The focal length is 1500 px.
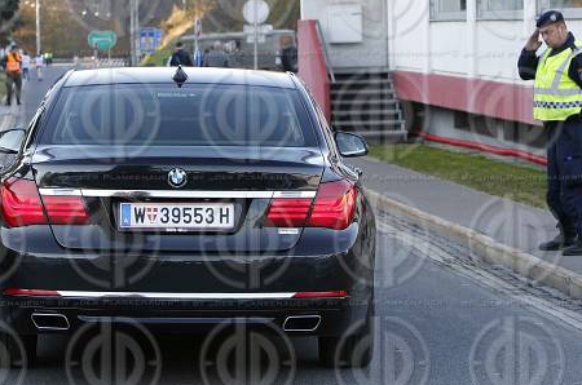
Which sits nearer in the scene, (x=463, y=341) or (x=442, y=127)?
(x=463, y=341)

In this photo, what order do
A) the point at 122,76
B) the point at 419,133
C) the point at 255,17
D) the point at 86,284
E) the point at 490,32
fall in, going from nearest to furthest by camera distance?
the point at 86,284 → the point at 122,76 → the point at 490,32 → the point at 419,133 → the point at 255,17

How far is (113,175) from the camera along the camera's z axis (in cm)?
655

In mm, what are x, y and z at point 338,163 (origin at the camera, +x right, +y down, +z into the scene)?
(226, -139, 7169)

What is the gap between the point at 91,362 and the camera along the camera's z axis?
7.44 metres

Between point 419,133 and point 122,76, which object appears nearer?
point 122,76

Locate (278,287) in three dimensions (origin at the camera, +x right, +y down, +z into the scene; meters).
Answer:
(-0.05, 0.42, 6.58)

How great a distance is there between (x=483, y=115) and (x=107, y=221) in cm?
1713

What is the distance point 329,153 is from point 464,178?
1085 centimetres

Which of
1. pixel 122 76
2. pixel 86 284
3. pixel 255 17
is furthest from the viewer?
pixel 255 17

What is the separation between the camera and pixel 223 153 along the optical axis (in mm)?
6815

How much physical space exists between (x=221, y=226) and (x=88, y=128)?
1.06m

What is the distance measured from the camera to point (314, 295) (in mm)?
6643

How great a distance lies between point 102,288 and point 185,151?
729 millimetres

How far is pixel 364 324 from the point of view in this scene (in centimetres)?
698

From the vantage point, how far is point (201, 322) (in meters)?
6.58

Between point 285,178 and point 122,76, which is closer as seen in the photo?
point 285,178

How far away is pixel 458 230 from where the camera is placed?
41.7ft

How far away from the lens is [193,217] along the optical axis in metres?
6.53

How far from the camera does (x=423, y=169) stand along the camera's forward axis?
19.6 metres

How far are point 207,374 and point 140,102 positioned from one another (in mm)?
1392

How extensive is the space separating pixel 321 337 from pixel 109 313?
117 centimetres

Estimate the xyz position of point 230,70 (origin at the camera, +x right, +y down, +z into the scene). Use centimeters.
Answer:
(-33, -67, 816)
